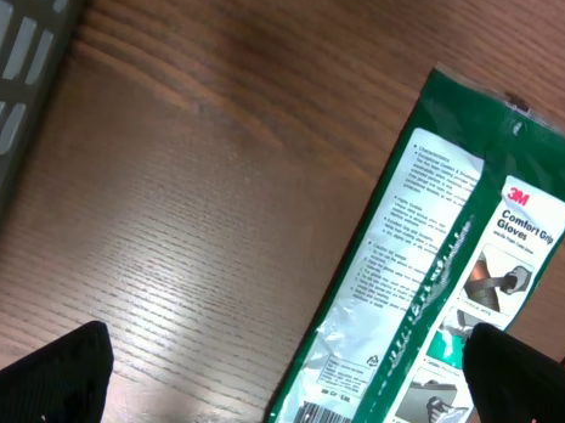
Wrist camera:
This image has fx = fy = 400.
Q1. Would lining up on the teal pack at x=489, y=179 mean heading right? Reply YES or NO.
A1. YES.

Q2. How far must the jaws travel forward to reach the level of the teal pack? Answer in cm.
A2. 16.6 centimeters.

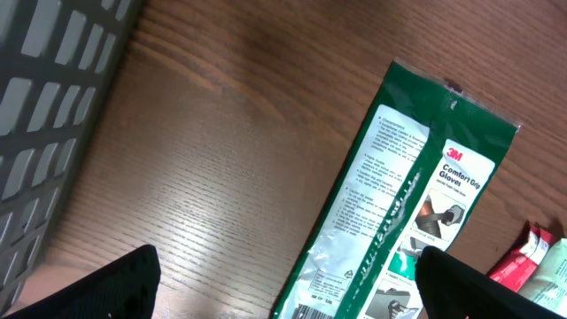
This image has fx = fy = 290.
Q3. Would lining up on the packet at x=431, y=142 mean heading right? Reply YES or NO.
A3. YES.

Q4. How far must the jaws travel forward to reach the level of the packet at x=431, y=142? Answer in cm.
A4. 16.6 centimeters.

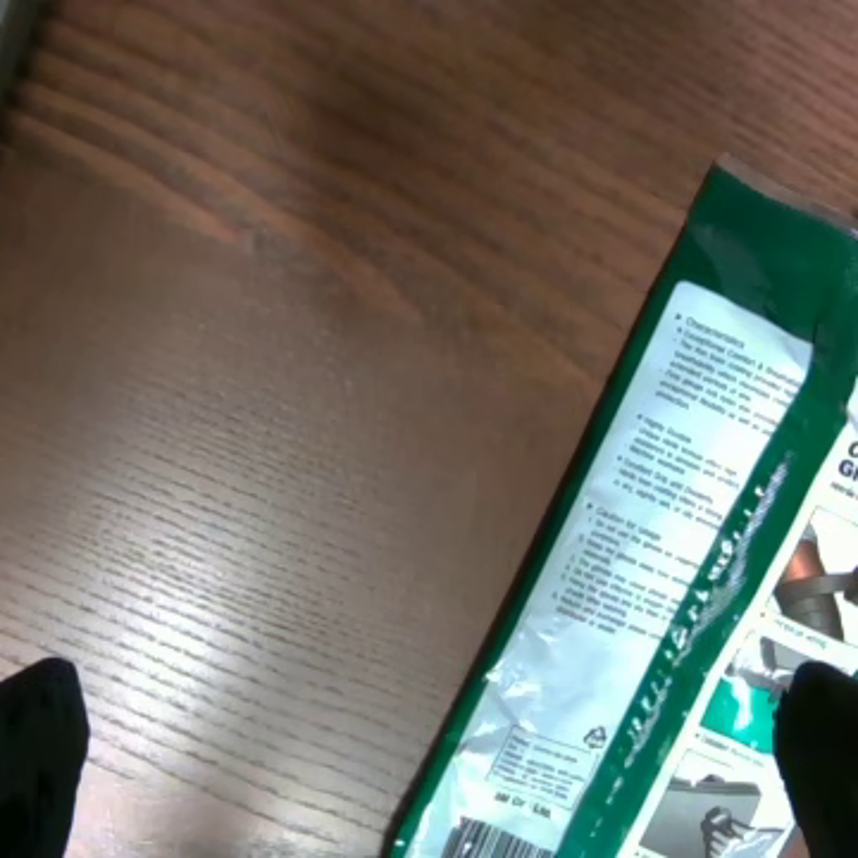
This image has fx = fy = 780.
Q5. Would lining up on the teal pack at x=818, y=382 mean heading right? Reply YES or NO.
A5. YES.

Q6. How far must the jaws travel forward to reach the level of the teal pack? Answer in cm.
A6. 16.6 centimeters.

